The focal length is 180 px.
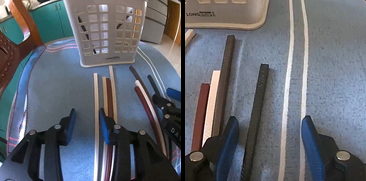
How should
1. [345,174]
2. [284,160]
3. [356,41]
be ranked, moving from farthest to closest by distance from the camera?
[356,41] > [284,160] > [345,174]

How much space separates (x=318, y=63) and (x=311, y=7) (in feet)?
0.24

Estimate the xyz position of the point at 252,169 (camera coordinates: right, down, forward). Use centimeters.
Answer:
(-1.4, 5.1, 11.0)

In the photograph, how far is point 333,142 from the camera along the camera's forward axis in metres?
0.09

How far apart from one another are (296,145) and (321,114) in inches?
1.12

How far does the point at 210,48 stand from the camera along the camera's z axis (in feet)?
0.52

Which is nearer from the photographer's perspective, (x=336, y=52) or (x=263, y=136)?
(x=263, y=136)

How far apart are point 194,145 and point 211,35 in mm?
106

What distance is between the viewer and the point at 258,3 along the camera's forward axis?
15.6 cm

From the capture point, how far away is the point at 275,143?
119 mm

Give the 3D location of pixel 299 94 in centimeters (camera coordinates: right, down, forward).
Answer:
(1.8, 0.3, 13.7)

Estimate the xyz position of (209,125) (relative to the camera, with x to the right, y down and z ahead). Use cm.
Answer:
(-4.5, 2.5, 12.1)

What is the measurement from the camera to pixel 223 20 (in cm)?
16.7

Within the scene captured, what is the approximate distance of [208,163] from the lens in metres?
0.08

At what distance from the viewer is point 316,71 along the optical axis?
14.5cm

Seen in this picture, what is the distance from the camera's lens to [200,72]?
0.478ft

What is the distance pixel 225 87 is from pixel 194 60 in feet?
0.14

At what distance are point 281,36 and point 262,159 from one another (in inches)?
4.23

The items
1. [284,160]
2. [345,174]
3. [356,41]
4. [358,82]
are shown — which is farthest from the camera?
[356,41]

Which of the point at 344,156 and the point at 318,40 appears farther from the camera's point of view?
the point at 318,40

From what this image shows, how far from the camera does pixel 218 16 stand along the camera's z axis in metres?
0.16

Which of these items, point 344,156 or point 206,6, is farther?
point 206,6

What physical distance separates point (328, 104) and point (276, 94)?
40 mm
